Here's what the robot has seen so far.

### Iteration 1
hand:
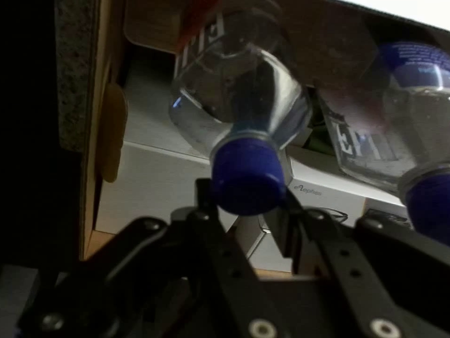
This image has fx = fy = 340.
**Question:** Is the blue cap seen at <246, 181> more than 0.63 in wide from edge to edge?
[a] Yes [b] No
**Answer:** [a]


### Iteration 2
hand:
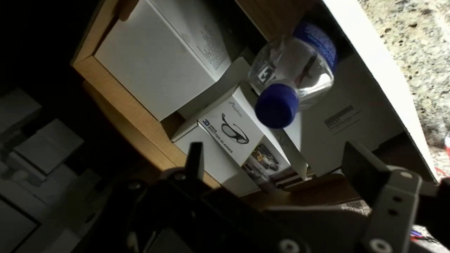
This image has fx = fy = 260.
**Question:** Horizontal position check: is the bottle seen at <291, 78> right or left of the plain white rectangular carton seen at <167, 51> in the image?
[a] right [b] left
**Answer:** [a]

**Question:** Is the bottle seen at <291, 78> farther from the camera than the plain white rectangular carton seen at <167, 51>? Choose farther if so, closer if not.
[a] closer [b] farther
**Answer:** [a]

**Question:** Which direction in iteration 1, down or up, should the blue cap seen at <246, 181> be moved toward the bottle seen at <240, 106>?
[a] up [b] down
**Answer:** [a]

